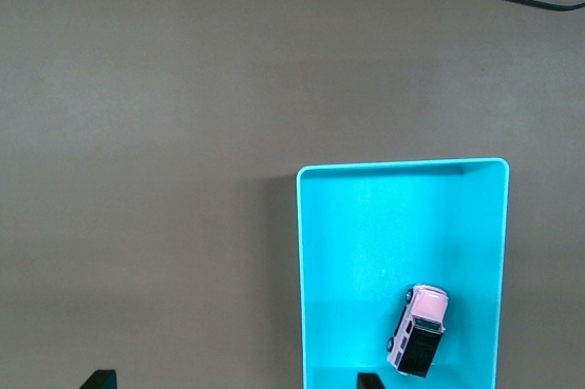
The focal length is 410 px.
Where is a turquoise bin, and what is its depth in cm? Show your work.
Location: (385, 227)
Endpoints: (301, 288), (500, 284)
Apparent size = sqrt((500 - 301)^2 + (288 - 284)^2) = 199 px
Actual size: about 25.6 cm
Distance = focal length * actual size / apparent size = 410 * 25.6 / 199 = 52.7 cm
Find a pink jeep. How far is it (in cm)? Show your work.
Location: (418, 332)
Endpoints: (401, 373), (435, 286)
Apparent size = sqrt((435 - 401)^2 + (373 - 286)^2) = 93 px
Actual size: about 12.8 cm
Distance = focal length * actual size / apparent size = 410 * 12.8 / 93 = 56.4 cm
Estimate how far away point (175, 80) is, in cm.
54.8
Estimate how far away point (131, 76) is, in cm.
54.9
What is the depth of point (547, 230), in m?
0.564
